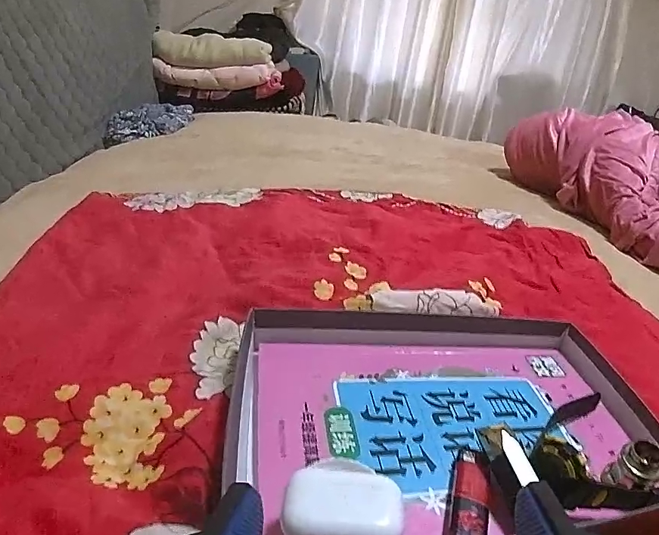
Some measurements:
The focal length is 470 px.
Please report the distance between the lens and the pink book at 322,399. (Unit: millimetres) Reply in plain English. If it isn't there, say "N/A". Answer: The camera is 320 millimetres from the pink book at 322,399.
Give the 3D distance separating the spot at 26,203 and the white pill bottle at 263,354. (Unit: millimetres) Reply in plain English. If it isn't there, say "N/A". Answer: N/A
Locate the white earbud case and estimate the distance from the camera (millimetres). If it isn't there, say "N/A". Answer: 341,509, 191 millimetres
